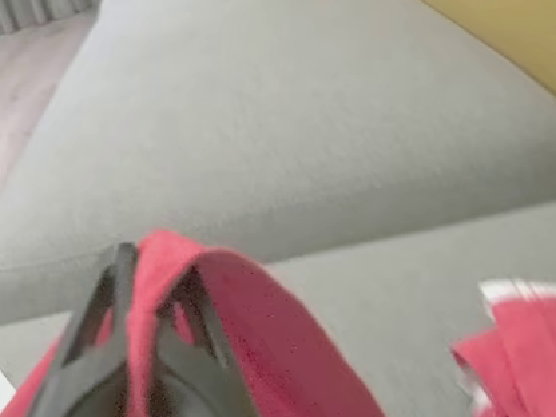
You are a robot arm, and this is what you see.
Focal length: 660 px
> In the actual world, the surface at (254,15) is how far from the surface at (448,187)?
50.3 cm.
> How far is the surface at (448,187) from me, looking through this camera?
53.8 cm.
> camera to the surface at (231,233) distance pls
53.5 cm.
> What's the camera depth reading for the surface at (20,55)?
289.0 cm.
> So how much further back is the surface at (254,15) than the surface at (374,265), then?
54.7 cm.
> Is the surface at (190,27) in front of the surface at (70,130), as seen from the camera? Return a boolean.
False
